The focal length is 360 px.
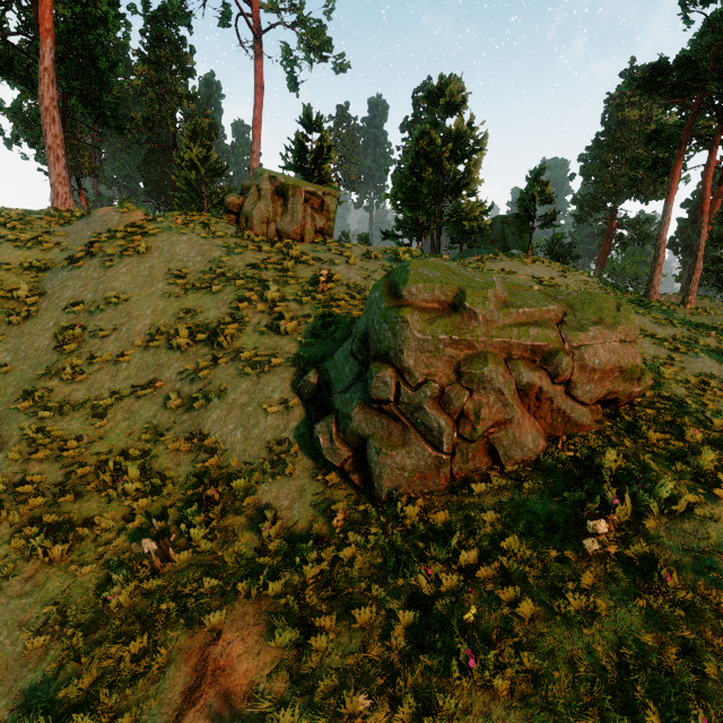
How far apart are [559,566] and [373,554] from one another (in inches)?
101

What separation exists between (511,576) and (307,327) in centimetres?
674

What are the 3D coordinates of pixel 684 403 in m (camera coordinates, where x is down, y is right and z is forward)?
(0.92, 7.02, 7.87)

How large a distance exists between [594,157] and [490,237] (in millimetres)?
40079

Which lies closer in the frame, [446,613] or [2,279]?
[446,613]

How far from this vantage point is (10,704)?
4496 mm

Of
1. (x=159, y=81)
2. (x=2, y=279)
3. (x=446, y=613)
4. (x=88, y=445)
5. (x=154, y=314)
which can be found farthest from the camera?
(x=159, y=81)

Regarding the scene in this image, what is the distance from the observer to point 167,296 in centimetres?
1031

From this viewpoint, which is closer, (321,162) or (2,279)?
(2,279)

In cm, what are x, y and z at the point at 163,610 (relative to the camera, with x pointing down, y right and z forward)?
(352, -280, 510)

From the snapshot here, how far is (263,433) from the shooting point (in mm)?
7312

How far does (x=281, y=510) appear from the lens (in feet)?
20.6

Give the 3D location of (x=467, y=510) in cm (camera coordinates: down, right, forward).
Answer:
(233, 165, 566)

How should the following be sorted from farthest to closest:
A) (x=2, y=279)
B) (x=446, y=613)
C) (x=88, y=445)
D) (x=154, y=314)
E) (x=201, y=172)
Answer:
(x=201, y=172) → (x=2, y=279) → (x=154, y=314) → (x=88, y=445) → (x=446, y=613)

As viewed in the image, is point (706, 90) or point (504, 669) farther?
point (706, 90)

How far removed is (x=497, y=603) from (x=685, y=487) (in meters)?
3.35

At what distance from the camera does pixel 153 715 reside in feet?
13.8

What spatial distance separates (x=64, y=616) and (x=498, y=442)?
6.86 metres

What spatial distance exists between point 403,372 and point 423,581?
2916 millimetres

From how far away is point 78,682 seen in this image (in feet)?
15.0

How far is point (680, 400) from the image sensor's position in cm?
794

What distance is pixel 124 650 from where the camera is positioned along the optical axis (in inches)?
184

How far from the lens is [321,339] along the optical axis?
29.1ft
